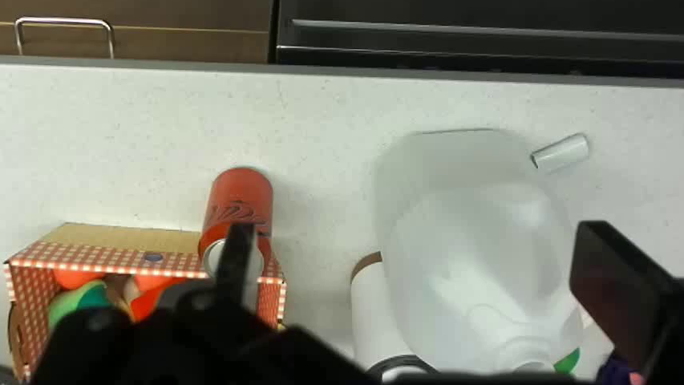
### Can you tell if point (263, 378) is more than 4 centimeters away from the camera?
yes

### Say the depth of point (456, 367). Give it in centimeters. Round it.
45 centimeters

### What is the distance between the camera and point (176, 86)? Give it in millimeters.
557 millimeters

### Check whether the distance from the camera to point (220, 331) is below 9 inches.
yes

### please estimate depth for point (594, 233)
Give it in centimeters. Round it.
15 centimeters

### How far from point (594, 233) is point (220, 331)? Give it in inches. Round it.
4 inches

